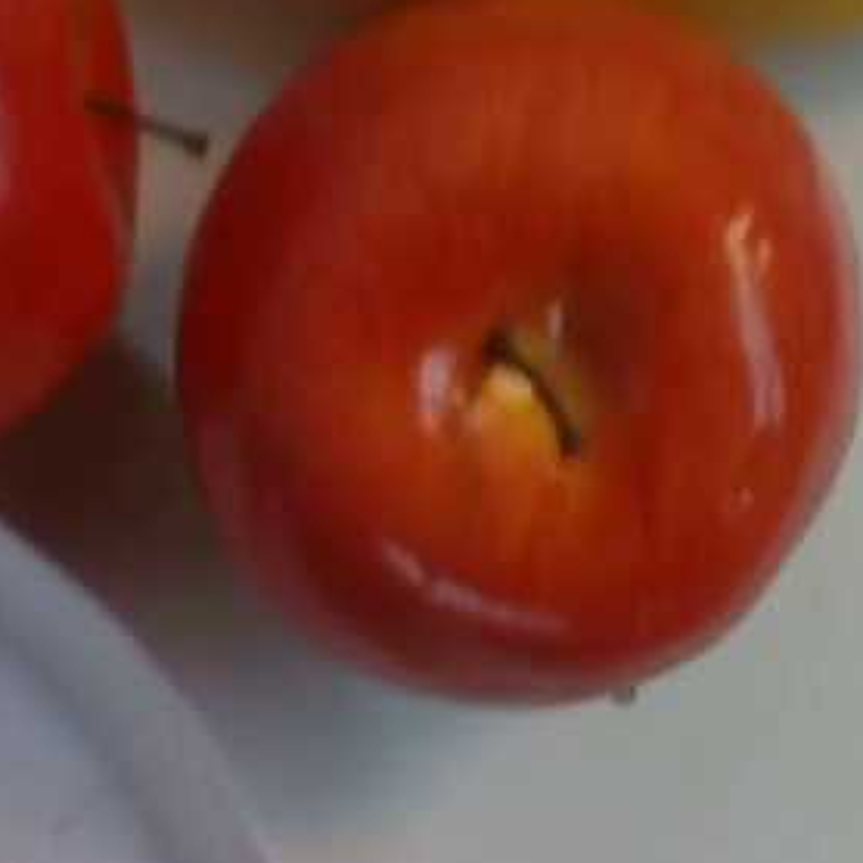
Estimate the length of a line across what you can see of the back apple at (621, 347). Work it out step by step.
Real size ≈ 7.5 cm
Edges: (178, 347), (861, 347)
Apparent size = 861 - 178 = 683 px
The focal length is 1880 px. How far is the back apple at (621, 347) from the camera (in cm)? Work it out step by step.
Depth = focal length × real size / apparent size = 1880 × 7.5 / 683 = 20.6 cm
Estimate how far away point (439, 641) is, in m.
0.202
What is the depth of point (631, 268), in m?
0.195
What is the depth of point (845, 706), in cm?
26.8
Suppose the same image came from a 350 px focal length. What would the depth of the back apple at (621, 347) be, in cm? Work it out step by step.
Depth = focal length × real size / apparent size = 350 × 7.5 / 683 = 3.8 cm
